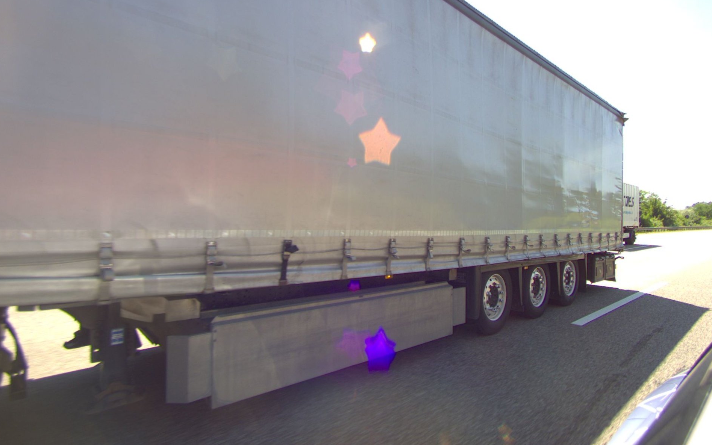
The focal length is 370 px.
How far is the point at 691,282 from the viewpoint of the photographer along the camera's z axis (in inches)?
351

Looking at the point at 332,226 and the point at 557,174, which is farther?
the point at 557,174

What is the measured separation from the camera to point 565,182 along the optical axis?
6.25m

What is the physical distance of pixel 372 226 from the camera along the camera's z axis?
10.4 ft

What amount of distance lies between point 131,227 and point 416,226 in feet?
7.61

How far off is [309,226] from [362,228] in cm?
53

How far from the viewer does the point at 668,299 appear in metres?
7.10

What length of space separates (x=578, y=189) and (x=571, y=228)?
683 mm

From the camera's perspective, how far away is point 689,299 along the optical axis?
278 inches

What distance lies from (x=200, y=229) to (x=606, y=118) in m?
8.24

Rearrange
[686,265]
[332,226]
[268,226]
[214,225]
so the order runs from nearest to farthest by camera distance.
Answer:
[214,225]
[268,226]
[332,226]
[686,265]

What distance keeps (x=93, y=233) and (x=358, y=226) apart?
1778 millimetres

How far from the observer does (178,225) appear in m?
2.15

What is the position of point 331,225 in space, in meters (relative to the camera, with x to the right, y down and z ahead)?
(-0.19, 0.02, 2.86)

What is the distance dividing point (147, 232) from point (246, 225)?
597 mm

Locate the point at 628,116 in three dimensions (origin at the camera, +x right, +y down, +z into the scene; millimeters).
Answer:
(6080, -2287, 8405)

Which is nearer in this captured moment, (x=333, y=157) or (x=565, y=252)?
(x=333, y=157)

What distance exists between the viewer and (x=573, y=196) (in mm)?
6444

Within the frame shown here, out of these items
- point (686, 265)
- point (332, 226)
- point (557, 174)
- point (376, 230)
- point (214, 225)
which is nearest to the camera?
point (214, 225)

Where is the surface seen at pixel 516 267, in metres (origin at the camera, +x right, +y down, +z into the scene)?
(2.43, 0.66, 5.70)

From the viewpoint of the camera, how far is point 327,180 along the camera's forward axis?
2.97m

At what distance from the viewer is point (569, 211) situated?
630 centimetres

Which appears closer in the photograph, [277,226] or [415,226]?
[277,226]
